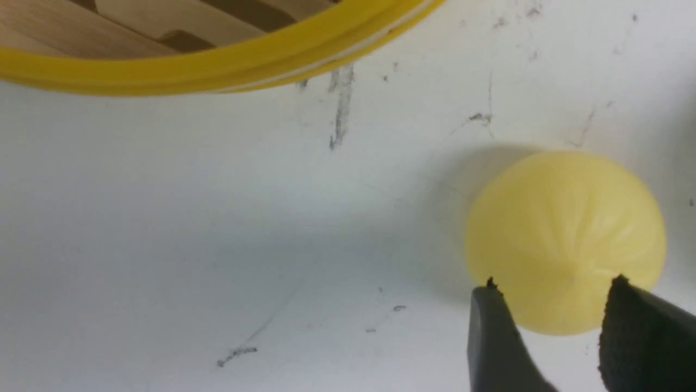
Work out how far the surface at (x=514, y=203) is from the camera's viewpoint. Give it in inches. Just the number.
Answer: 5
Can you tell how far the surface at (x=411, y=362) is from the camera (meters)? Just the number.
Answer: 0.18
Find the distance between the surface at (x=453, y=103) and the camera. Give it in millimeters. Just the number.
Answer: 160
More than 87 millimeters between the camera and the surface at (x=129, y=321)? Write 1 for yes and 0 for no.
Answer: 1
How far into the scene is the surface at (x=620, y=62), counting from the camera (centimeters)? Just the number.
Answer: 15
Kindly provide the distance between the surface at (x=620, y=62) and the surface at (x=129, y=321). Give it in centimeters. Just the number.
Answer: 19
